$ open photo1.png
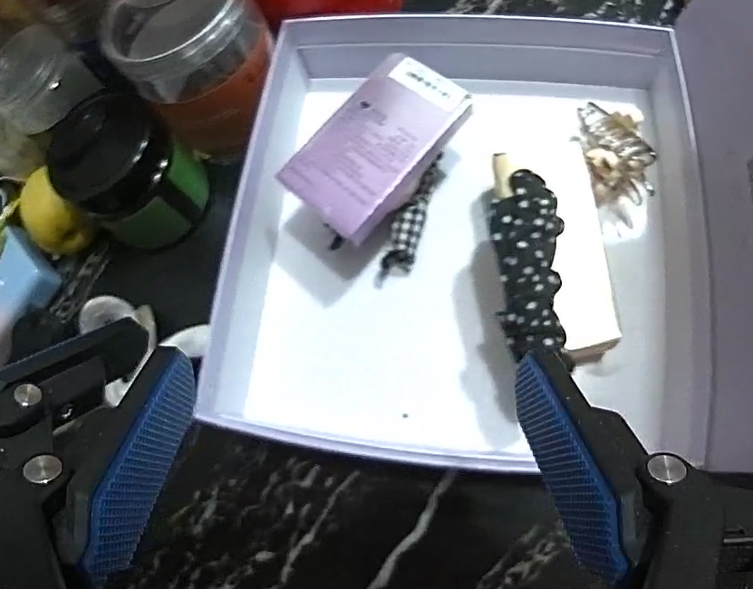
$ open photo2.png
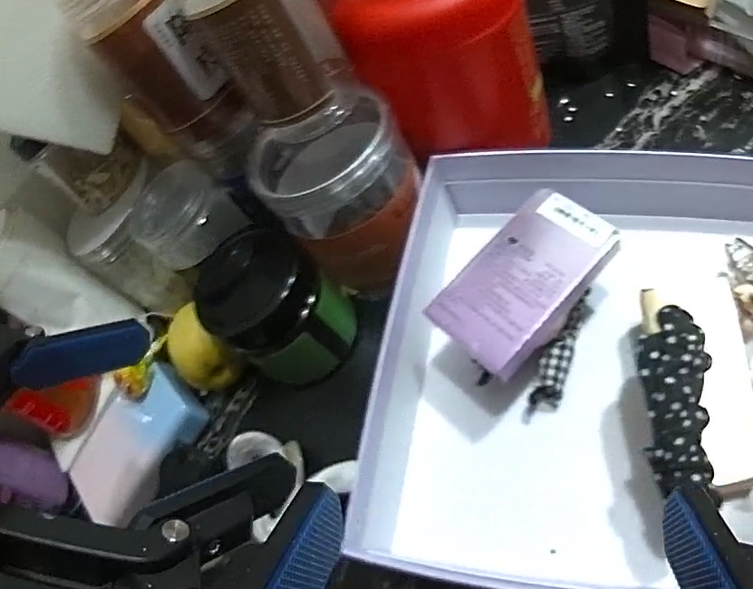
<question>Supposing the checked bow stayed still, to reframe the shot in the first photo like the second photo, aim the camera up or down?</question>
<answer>Up.</answer>
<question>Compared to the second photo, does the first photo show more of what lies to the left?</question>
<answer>No.</answer>
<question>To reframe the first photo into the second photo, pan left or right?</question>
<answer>Left.</answer>
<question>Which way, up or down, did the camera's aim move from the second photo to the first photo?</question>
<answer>Down.</answer>
